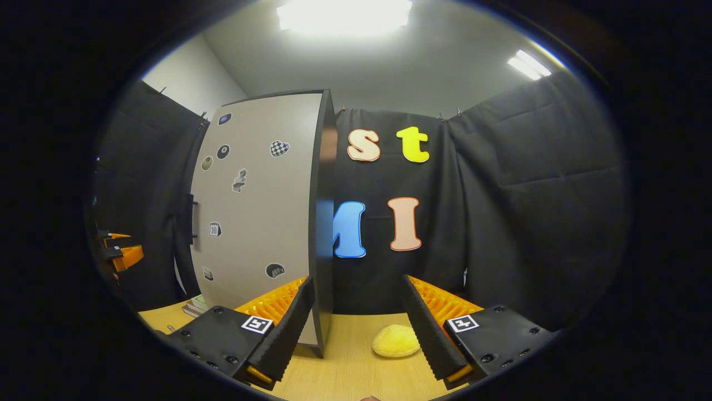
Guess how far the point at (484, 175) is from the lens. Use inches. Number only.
25.1

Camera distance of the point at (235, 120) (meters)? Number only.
0.318

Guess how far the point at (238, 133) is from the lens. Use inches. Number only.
12.6

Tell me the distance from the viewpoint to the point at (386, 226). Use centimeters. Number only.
87.3

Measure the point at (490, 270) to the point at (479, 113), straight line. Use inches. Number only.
33.1

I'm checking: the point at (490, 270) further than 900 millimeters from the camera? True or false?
False

